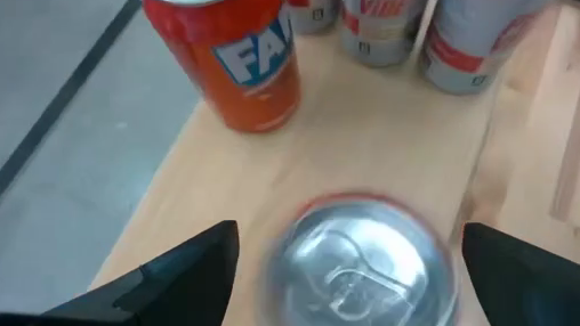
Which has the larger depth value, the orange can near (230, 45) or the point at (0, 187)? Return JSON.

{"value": "point at (0, 187)"}

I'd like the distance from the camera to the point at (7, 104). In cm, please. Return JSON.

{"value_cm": 153}

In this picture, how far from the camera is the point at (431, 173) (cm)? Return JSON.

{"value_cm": 24}

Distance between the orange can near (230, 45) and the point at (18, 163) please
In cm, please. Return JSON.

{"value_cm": 160}

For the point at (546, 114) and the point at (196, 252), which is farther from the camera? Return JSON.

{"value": "point at (546, 114)"}

